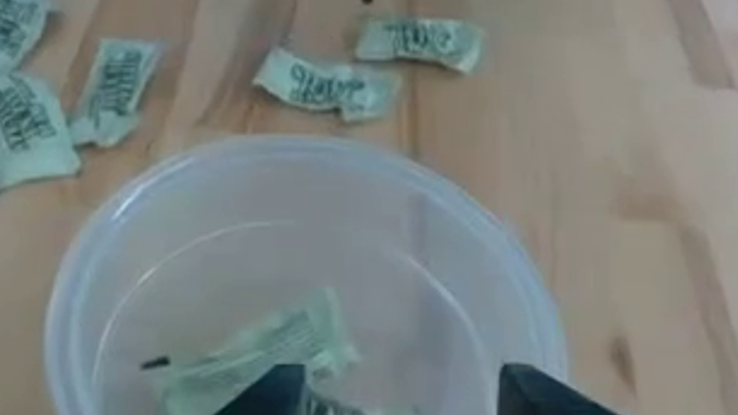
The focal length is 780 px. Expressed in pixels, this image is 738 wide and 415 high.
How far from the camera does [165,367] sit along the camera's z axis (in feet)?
0.61

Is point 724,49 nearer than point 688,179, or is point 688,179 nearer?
point 688,179

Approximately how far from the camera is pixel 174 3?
36.0 cm

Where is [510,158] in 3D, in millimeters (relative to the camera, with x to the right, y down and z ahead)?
(58, -20, 332)

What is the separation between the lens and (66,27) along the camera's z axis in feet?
1.10

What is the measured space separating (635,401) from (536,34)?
199mm

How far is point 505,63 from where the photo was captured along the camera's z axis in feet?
1.23

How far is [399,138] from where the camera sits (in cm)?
32.7

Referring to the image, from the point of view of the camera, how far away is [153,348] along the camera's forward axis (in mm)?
182

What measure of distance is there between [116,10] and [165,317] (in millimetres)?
207

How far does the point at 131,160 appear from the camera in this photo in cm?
29.3

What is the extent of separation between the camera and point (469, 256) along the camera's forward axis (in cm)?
19.0

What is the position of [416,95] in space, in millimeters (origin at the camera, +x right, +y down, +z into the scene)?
(20, -48, 348)

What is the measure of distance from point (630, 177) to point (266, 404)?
0.28 metres

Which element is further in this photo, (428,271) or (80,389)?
(428,271)

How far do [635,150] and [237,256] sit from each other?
21.7 centimetres

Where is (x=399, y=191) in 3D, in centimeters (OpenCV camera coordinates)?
(0.7, -0.4, 19.5)

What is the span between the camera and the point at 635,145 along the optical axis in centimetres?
35.2

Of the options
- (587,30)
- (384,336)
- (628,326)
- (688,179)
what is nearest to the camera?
(384,336)

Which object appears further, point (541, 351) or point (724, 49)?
point (724, 49)

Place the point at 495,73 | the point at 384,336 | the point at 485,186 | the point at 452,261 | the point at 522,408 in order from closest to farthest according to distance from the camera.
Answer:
the point at 522,408 < the point at 452,261 < the point at 384,336 < the point at 485,186 < the point at 495,73

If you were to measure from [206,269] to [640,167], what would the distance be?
220mm

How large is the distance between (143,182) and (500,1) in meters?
0.28
